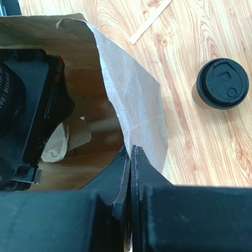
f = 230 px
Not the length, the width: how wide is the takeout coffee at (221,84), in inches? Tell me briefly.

The width across the takeout coffee at (221,84) works out to 3.4in.

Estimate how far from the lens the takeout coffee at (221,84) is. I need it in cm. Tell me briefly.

Looking through the camera, the takeout coffee at (221,84) is about 37.5cm away.

